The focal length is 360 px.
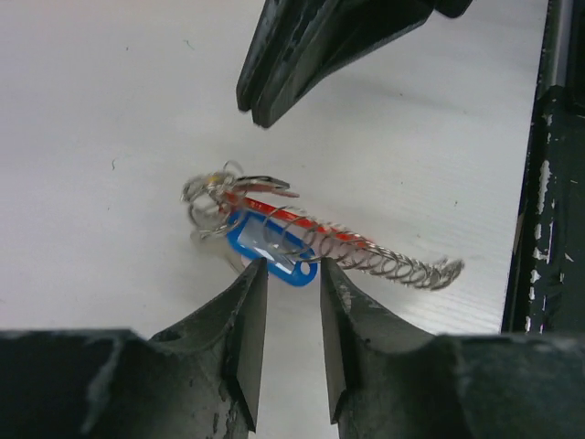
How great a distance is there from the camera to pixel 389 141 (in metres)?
0.282

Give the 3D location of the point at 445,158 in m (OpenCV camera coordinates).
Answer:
(0.114, -0.047, 0.275)

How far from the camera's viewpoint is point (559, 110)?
287mm

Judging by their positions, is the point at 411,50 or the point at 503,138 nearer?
the point at 503,138

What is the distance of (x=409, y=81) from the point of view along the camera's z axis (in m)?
0.305

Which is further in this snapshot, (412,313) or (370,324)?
(412,313)

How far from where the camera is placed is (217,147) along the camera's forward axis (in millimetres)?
284

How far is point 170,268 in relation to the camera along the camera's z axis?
0.812 ft

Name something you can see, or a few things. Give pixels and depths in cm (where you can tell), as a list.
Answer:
- table (110, 92): 31.0 cm
- keyring (219, 193)

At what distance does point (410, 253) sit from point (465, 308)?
49 millimetres

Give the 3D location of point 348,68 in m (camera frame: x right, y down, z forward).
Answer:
(0.044, -0.132, 0.312)

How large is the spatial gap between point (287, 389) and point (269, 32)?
19.7 centimetres

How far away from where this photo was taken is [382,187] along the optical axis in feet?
0.875

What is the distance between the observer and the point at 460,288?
0.237 m

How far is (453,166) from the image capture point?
0.272 m

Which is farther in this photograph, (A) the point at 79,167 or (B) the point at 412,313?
(A) the point at 79,167

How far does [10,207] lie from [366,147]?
0.913ft

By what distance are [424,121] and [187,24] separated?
0.786ft
